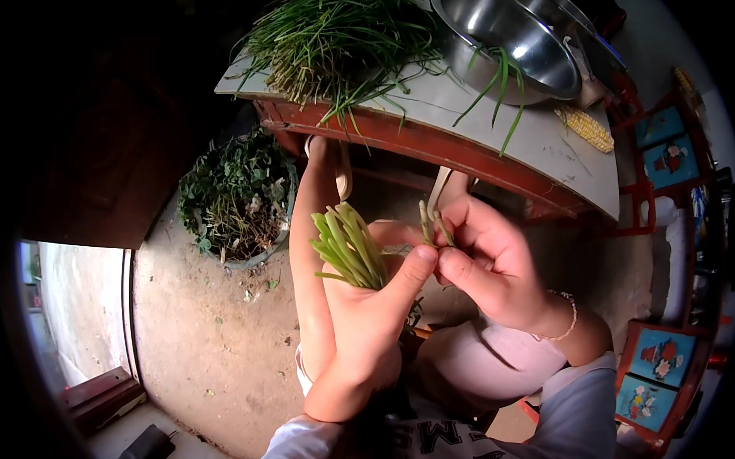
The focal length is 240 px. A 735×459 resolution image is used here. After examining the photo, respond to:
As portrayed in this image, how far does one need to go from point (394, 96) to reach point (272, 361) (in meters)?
0.96

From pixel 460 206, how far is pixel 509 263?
0.157ft

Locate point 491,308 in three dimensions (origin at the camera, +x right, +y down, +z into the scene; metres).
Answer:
(0.074, 0.047, 0.123)

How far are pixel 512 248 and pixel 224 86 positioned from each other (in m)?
0.44

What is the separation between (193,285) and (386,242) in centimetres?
105.0

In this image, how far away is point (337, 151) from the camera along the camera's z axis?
0.54 meters

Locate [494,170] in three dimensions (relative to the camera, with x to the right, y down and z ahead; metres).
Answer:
(0.231, -0.112, 0.384)

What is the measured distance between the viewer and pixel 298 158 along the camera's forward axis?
1.868ft

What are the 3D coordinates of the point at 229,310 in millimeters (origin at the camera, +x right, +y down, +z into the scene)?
(-553, 311, 787)

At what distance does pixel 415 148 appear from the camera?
0.41 metres

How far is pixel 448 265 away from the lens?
134 millimetres

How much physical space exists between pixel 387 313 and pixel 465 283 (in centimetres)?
4.9

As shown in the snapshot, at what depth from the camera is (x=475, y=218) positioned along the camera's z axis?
0.447ft

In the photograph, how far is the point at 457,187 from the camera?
51.2 cm

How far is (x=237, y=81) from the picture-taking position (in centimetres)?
28.5

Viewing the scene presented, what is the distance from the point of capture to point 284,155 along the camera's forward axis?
56.0 cm

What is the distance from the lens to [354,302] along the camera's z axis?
0.15 m
